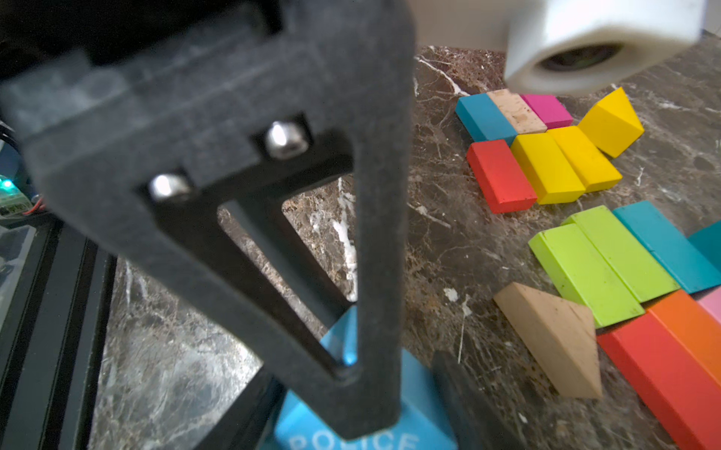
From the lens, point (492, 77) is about 29 centimeters away.
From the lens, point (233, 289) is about 5 centimeters away.
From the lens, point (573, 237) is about 17 centimeters away.
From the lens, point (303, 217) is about 20 centimeters away.
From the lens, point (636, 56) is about 6 centimeters away.
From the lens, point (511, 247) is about 18 centimeters away.
